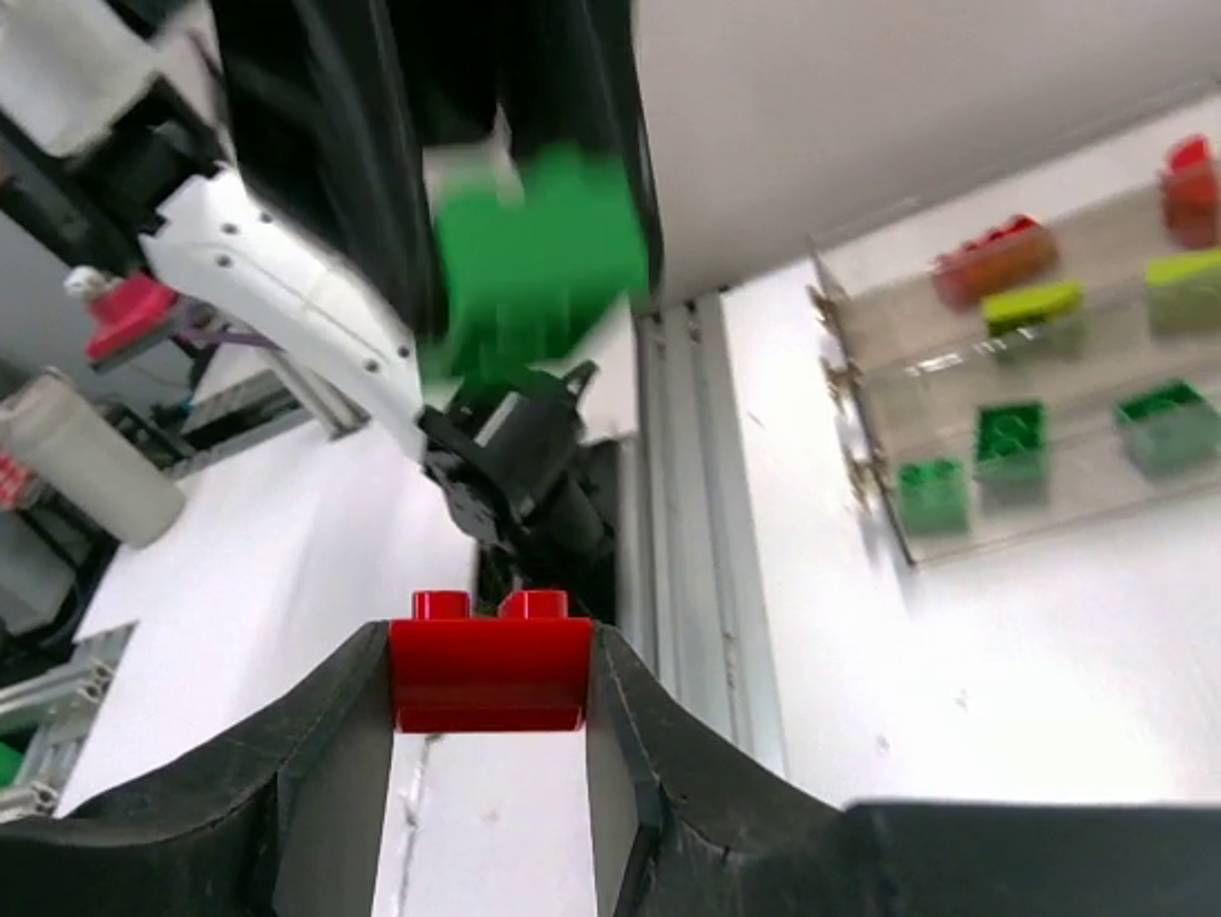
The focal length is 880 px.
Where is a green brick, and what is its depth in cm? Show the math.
Location: (931, 490)
Edge pixels: (931, 459), (931, 533)
Size in the image = 533 - 459 = 74 px
Physical size ≈ 4.0 cm
Depth = focal length · physical size / size in the image = 880 · 4.0 / 74 = 47.6 cm
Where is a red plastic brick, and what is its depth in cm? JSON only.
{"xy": [508, 672], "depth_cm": 13.8}
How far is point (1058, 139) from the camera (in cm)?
62.2
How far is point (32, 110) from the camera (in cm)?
40.3
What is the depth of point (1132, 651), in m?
0.37
